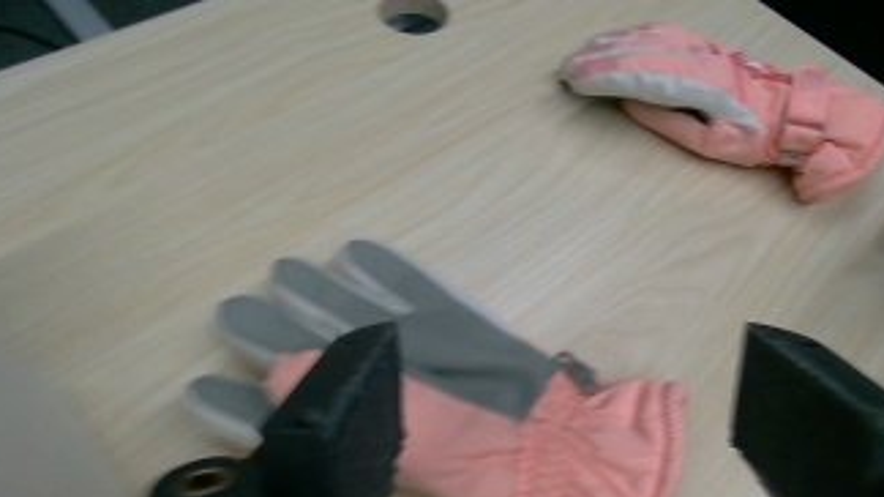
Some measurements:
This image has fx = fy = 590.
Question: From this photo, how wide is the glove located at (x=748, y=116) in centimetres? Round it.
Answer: 7 centimetres

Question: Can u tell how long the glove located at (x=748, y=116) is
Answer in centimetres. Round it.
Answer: 19 centimetres

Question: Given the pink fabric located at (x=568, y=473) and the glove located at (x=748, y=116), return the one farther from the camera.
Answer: the glove

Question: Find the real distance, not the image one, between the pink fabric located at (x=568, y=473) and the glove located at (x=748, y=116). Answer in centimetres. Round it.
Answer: 25 centimetres

